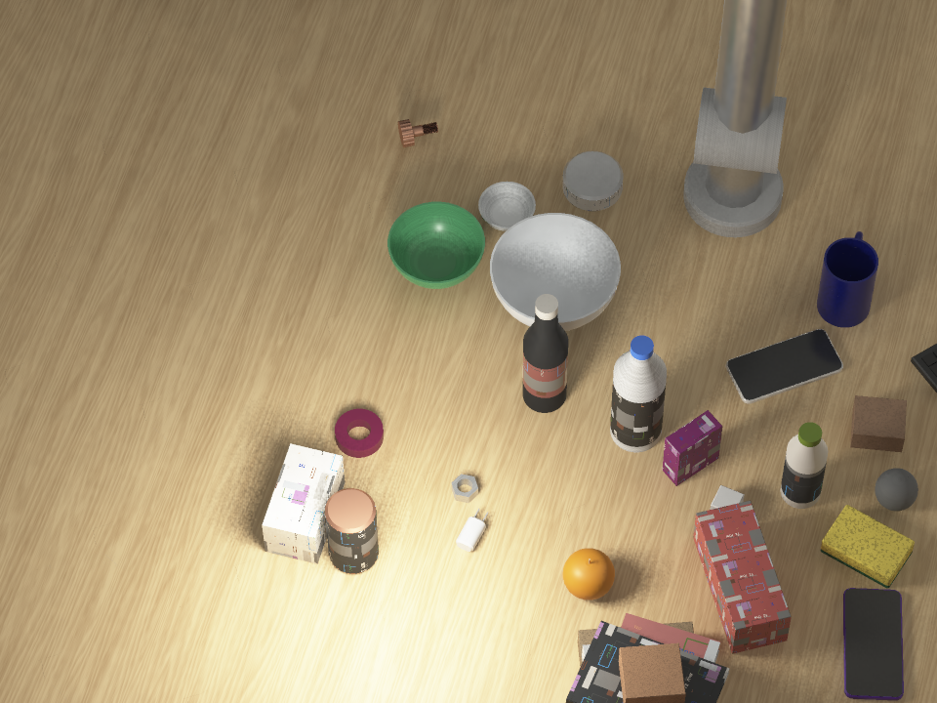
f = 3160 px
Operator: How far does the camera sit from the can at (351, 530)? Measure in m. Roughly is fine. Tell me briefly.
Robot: Seen from the camera, the can at (351, 530) lies at a depth of 4.1 metres.
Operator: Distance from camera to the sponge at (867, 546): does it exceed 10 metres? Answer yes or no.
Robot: no
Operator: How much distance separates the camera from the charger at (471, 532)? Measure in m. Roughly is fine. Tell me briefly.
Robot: The charger at (471, 532) sits 4.2 metres from the camera.
